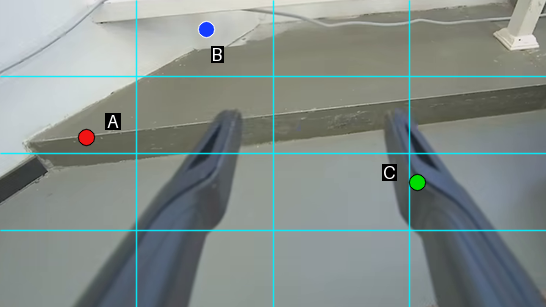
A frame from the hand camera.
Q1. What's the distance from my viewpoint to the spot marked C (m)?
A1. 0.081

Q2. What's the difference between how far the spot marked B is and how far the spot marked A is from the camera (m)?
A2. 0.153

